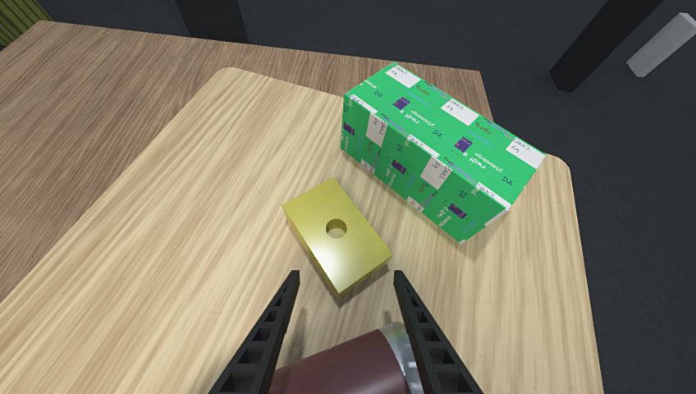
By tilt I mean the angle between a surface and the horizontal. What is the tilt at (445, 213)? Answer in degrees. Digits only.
90
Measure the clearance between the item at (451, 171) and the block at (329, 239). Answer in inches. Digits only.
1.8
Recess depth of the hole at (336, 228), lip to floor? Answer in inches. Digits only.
0.5
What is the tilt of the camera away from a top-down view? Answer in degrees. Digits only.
29
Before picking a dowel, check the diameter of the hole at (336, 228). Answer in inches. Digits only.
0.7
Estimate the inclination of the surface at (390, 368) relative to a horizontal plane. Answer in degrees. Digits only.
23
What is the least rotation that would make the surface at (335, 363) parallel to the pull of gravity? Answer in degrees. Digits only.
40
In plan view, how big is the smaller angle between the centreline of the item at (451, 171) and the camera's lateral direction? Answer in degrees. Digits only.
44
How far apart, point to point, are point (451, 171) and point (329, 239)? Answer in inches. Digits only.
4.2
